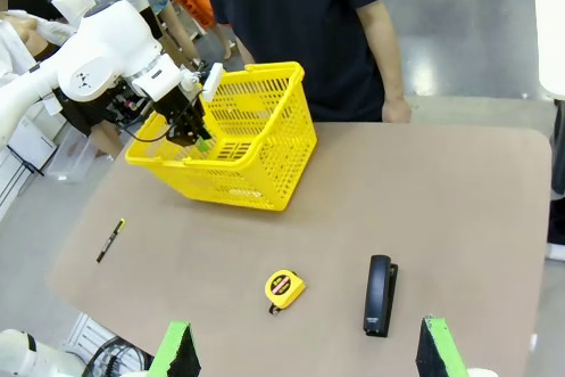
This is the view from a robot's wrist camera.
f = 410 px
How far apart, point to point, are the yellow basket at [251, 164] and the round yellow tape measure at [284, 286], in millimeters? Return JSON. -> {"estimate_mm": 207}
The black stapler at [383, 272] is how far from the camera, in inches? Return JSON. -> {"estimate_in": 23.1}
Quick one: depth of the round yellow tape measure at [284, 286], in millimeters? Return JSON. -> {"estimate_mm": 676}
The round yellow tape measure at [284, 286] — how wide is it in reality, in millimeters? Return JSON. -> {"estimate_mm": 60}
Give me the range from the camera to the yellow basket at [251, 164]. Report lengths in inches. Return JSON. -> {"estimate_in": 25.5}
